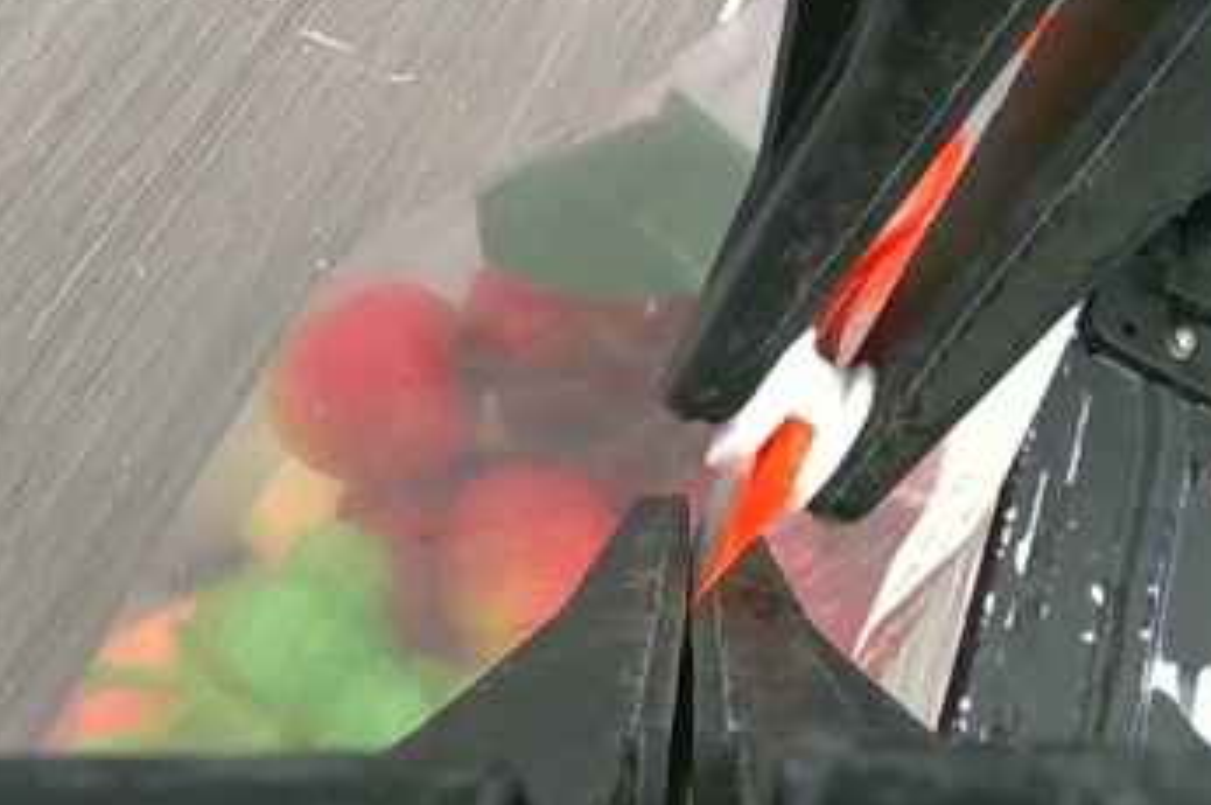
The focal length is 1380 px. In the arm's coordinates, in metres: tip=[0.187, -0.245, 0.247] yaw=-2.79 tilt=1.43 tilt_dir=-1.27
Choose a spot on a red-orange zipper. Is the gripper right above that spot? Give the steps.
Red-orange zipper: at (761, 460)
Spot straight below the gripper: (680, 529)
Offset right in the picture: about -0.003 m
Offset up in the picture: about -0.008 m (as if seen from straight overhead; perspective puts the point's pixel above the landing spot)
Picture right, in the arm's axes = (cos(yaw), sin(yaw)) = (cos(-2.79), sin(-2.79)) = (-0.939, -0.344)
Picture up, in the arm's axes = (-sin(yaw), cos(yaw)) = (0.344, -0.939)
Move = offset right * picture right + offset up * picture up = -0.003 * (-0.939, -0.344) + (-0.008) * (0.344, -0.939) = (0.000, 0.009) m
Target = tip + move = (0.187, -0.245) + (0.000, 0.009) = (0.187, -0.236) m
Distance to move = sqrt(0.000^2 + 0.009^2) = 0.009 m
Lined up (within 0.02 m)? 0.009 < 0.02, so yes
